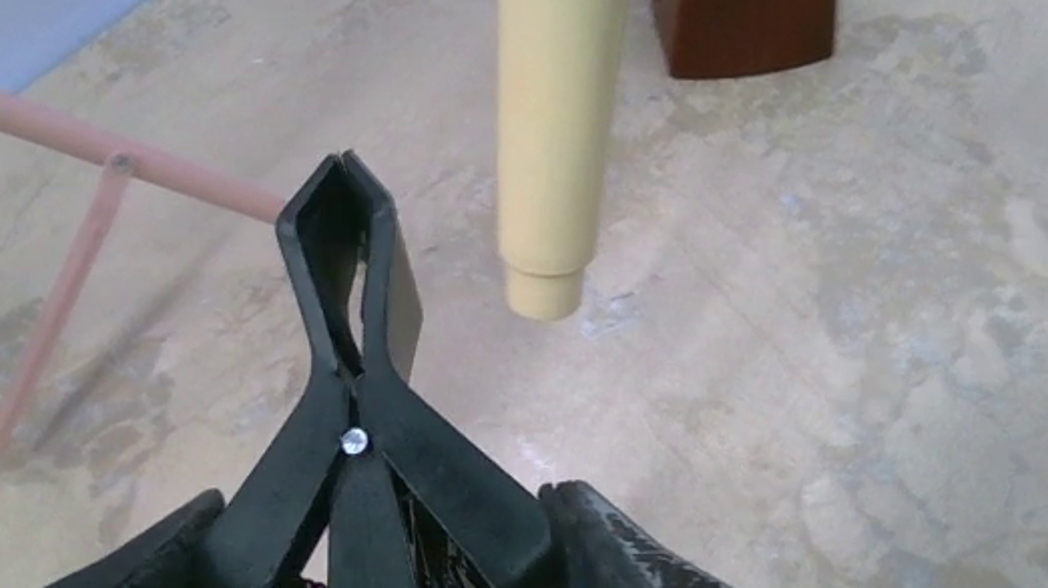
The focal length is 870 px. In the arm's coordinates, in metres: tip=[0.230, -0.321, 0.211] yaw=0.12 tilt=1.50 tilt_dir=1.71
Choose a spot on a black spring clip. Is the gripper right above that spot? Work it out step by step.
Black spring clip: at (352, 328)
Going straight down, the gripper lands at: (397, 501)
Error right in the image: about -0.002 m
Error up in the image: about 0.018 m
Image right, in the arm's axes = (cos(yaw), sin(yaw)) = (cos(0.12), sin(0.12)) = (0.993, 0.120)
Image up, in the arm's axes = (-sin(yaw), cos(yaw)) = (-0.120, 0.993)
Move = error right * image right + error up * image up = -0.002 * (0.993, 0.120) + 0.018 * (-0.120, 0.993) = (-0.004, 0.018) m
Goal = tip + move = (0.230, -0.321) + (-0.004, 0.018) = (0.226, -0.303) m
Distance to move = sqrt((-0.004)^2 + 0.018^2) = 0.018 m
Lined up (within 0.02 m)? 0.018 < 0.02, so yes
